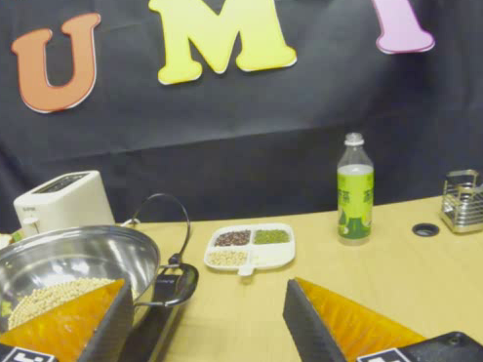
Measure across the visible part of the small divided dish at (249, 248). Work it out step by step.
True size ~ 16.1 cm
Opposite edges: (204, 254), (294, 246)
Apparent size = sqrt((294 - 204)**2 + (254 - 246)**2) = 90 px
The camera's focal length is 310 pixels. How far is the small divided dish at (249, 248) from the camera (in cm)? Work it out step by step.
Distance from the camera = focal length * true size / apparent size = 310 * 16.1 / 90 = 55.5 cm
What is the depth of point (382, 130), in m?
0.704
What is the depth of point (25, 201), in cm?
50.4
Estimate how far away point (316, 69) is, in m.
0.718
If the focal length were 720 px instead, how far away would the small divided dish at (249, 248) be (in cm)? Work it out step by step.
Distance from the camera = focal length * true size / apparent size = 720 * 16.1 / 90 = 128.8 cm
